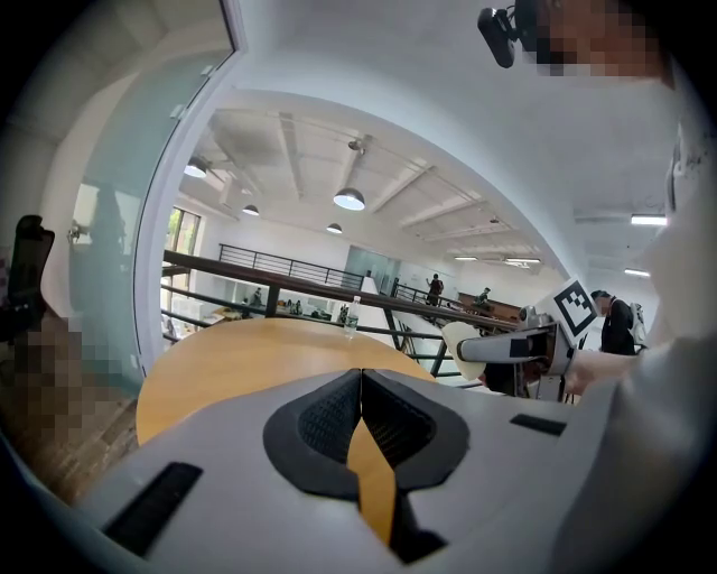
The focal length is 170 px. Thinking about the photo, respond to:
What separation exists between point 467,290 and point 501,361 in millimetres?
8445

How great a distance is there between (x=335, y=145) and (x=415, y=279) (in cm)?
616.5

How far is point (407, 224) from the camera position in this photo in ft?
22.471

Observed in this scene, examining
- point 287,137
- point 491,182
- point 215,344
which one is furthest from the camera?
point 287,137

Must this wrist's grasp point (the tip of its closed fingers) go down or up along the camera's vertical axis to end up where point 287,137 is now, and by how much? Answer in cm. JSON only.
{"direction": "up", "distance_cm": 335.3}

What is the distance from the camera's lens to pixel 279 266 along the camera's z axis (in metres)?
7.289

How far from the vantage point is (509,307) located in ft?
17.477

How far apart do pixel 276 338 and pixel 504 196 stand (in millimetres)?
2260

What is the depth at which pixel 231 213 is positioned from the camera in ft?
19.543

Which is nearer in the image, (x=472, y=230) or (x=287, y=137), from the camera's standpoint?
(x=287, y=137)

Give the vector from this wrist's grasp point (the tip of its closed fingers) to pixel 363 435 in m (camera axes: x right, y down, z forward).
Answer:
(0.005, 0.301, 0.208)

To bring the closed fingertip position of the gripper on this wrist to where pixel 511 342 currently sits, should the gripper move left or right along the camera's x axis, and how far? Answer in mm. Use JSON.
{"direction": "right", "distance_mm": 153}

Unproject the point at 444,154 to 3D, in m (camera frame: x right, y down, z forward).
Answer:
(0.707, -1.070, 1.097)

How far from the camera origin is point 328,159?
13.129 ft

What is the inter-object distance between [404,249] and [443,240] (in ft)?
6.621

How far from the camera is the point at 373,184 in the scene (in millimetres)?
5014

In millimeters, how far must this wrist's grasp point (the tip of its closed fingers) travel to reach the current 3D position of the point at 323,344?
702

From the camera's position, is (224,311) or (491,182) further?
(224,311)

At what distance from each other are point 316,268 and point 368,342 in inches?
276.34

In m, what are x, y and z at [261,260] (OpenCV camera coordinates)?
(-4.392, -1.084, 7.074)

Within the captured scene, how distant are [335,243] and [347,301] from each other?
22.664 ft

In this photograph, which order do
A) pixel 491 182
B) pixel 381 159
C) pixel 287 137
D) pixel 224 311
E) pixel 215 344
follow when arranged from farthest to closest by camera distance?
pixel 224 311
pixel 381 159
pixel 287 137
pixel 491 182
pixel 215 344

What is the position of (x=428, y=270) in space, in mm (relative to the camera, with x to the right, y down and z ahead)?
(3341, -649, 7658)

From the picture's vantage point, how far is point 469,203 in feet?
12.235

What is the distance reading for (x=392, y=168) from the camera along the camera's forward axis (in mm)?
3961

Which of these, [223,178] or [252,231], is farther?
[252,231]

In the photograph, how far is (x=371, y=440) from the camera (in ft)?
1.008
